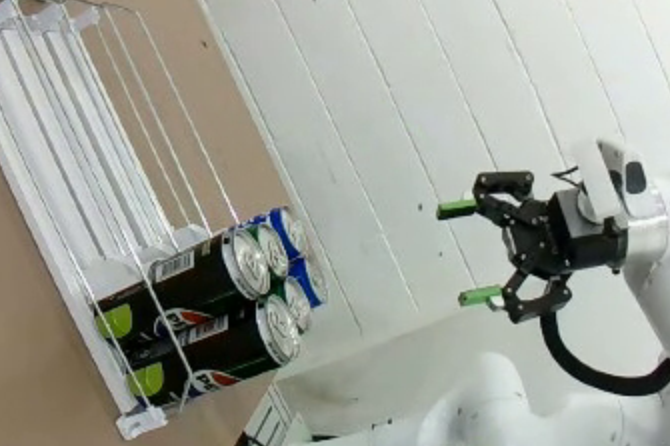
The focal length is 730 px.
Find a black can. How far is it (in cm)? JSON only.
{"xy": [249, 343], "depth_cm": 52.9}
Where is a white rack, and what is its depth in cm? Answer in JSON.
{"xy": [89, 203], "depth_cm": 62.8}
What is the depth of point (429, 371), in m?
2.268
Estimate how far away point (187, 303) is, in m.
0.534
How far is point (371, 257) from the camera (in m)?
2.192
